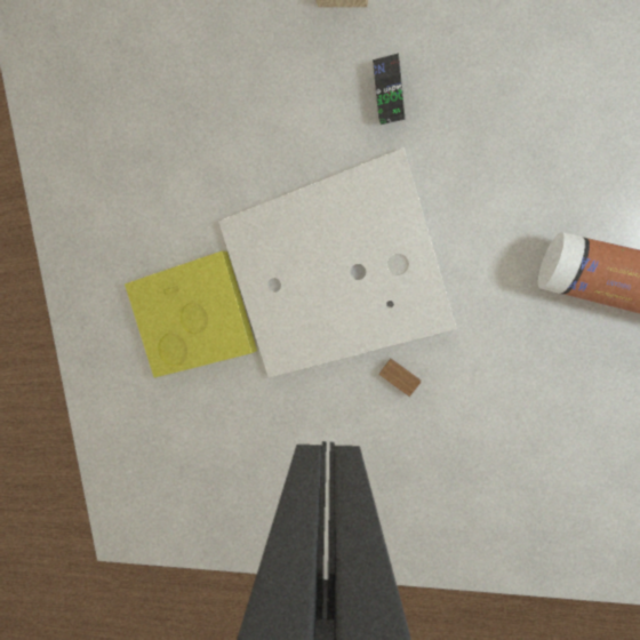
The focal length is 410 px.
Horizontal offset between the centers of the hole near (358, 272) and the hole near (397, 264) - 39 mm
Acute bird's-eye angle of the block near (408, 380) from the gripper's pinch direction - 33 deg
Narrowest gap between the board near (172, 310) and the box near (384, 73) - 198 mm
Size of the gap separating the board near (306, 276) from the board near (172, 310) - 4 mm
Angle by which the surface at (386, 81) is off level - 0 deg
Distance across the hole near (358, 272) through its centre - 16 mm
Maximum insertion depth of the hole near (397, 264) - 3 mm
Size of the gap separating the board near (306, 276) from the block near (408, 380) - 13 mm
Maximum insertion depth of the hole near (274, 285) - 7 mm
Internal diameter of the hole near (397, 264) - 20 mm
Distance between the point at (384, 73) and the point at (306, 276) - 193 mm
